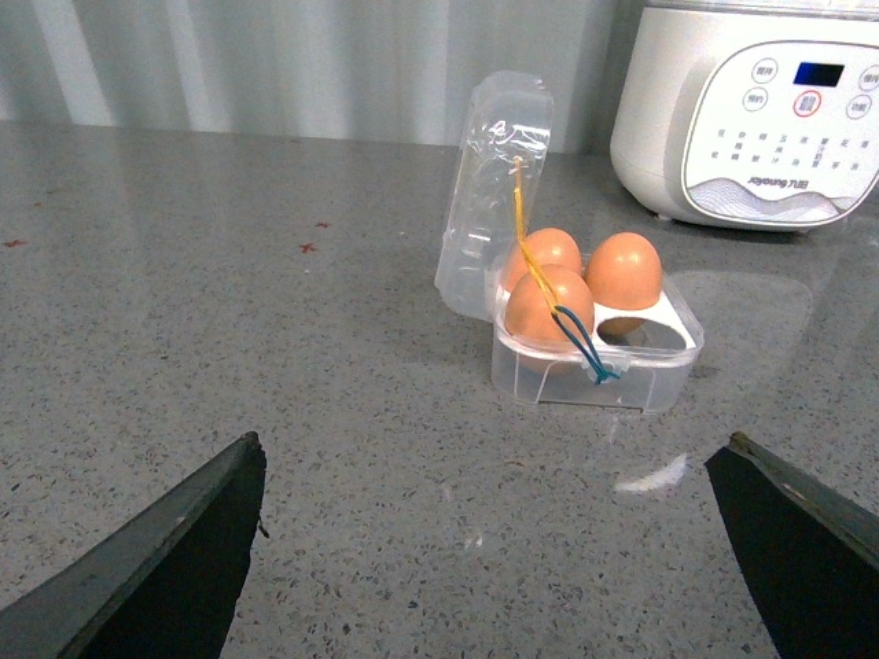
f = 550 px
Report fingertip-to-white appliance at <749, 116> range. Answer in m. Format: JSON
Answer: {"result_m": 0.425}
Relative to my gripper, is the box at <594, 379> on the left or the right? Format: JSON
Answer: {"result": "right"}
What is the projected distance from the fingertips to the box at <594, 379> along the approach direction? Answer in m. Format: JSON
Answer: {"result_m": 0.129}
